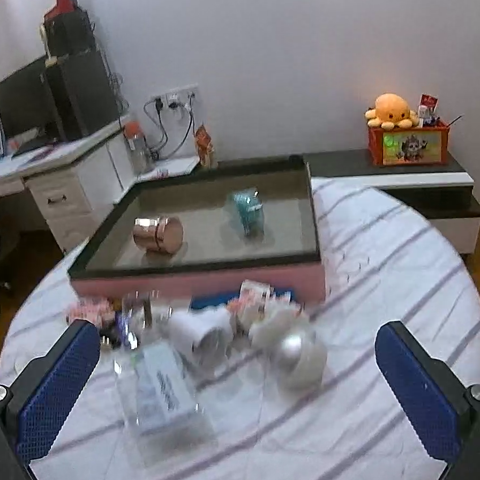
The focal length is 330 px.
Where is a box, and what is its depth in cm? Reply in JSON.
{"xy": [216, 237], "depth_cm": 44.3}
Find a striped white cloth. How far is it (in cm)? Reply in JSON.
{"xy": [326, 471], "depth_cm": 17.1}
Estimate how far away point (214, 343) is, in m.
0.277
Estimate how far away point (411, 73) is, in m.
1.163
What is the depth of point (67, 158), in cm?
113.1
